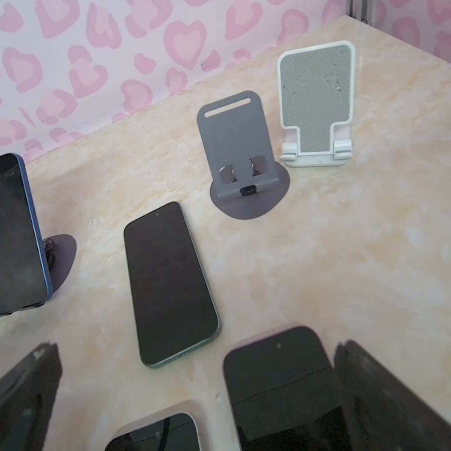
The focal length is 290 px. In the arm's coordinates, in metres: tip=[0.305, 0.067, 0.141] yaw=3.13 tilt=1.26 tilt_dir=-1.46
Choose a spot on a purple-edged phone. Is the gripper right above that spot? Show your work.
Purple-edged phone: at (279, 377)
Where the gripper would land: (261, 422)
Gap right in the picture: about 0.016 m
Gap up in the picture: about 0.021 m
Picture right, in the arm's axes = (cos(yaw), sin(yaw)) = (cos(3.13), sin(3.13)) = (-1.000, 0.012)
Picture up, in the arm's axes = (-sin(yaw), cos(yaw)) = (-0.012, -1.000)
Move = gap right * picture right + gap up * picture up = 0.016 * (-1.000, 0.012) + 0.021 * (-0.012, -1.000) = (-0.016, -0.021) m
Target = tip + move = (0.305, 0.067) + (-0.016, -0.021) = (0.289, 0.046) m
Length of the move = sqrt((-0.016)^2 + (-0.021)^2) = 0.026 m
Lined up (within 0.02 m)? 0.026 >= 0.02, so no
